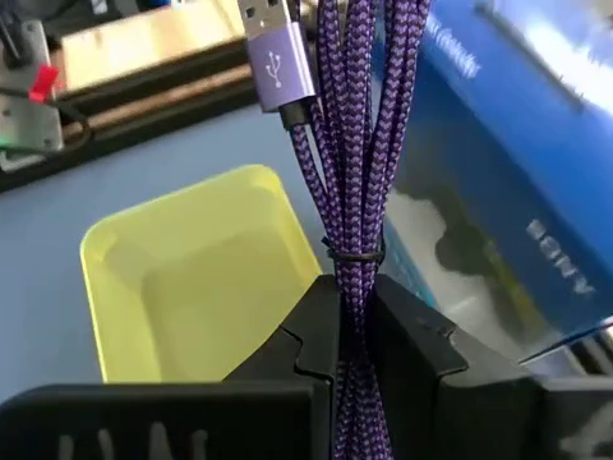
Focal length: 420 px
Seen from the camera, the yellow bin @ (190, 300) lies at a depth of 279 millimeters.
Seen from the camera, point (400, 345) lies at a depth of 75 millimeters.
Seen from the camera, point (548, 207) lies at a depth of 104 millimeters.
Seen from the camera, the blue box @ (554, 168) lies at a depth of 103 millimeters.
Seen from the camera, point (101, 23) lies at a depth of 417 millimeters.
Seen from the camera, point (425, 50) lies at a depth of 128 millimeters.
